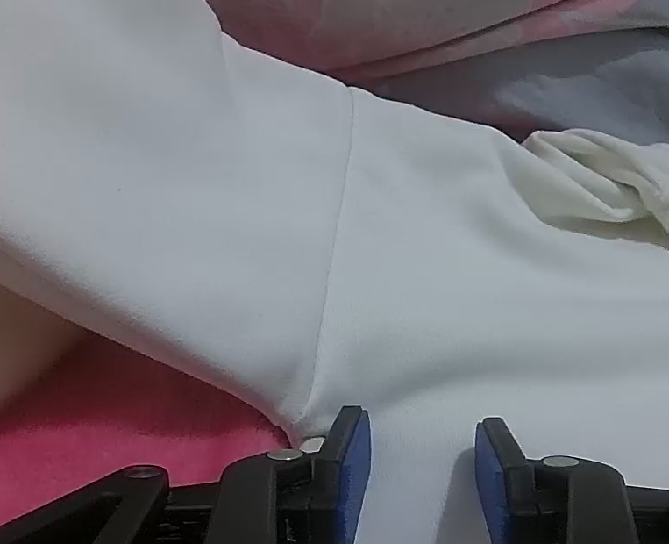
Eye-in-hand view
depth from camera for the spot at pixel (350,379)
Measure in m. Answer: 0.154
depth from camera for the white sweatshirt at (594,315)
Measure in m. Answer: 0.202
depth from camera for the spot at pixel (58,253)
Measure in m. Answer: 0.115
